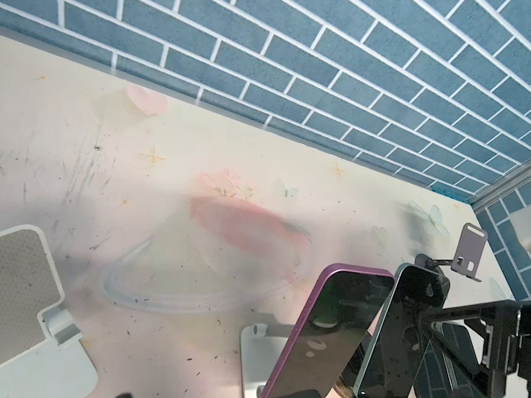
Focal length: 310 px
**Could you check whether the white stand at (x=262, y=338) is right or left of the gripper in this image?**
Left.

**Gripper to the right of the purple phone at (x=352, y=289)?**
No.

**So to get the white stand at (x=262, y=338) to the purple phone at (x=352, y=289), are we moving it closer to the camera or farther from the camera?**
Closer.

